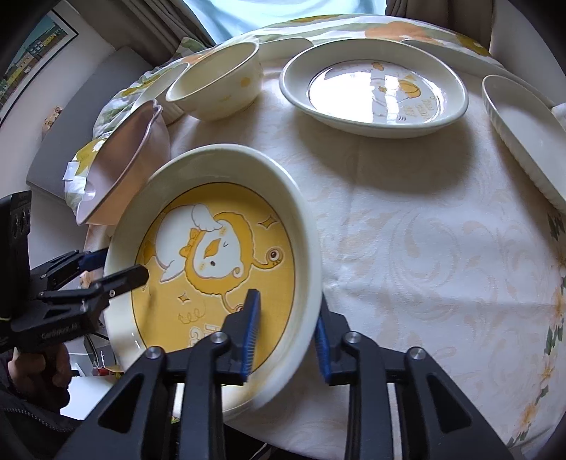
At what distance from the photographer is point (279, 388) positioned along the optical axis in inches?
3.28

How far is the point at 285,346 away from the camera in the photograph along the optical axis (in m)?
0.11

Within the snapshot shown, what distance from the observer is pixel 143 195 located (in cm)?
16.4

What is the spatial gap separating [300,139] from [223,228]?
0.306ft

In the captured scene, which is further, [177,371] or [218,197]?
[218,197]

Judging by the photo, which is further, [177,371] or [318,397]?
[318,397]

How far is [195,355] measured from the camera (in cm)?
6.6

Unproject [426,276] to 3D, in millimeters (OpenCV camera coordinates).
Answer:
(84, 21, 107)

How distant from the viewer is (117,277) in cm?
12.6

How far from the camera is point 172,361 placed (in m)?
0.07

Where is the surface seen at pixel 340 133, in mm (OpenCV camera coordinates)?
(45, -85, 154)

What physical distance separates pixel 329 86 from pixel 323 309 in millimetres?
204

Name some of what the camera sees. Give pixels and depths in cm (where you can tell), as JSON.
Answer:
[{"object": "cream round ceramic bowl", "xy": [216, 85], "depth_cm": 15.2}, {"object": "table", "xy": [425, 230], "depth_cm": 11.5}, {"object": "white ribbed dish", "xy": [527, 138]}, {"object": "shallower duck-printed plate", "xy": [375, 88], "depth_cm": 15.9}]

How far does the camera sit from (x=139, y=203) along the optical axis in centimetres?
16.5

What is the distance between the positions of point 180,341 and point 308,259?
113 mm

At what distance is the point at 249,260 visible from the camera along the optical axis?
0.14 m

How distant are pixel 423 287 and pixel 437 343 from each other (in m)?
0.04

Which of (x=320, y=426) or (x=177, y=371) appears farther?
(x=320, y=426)
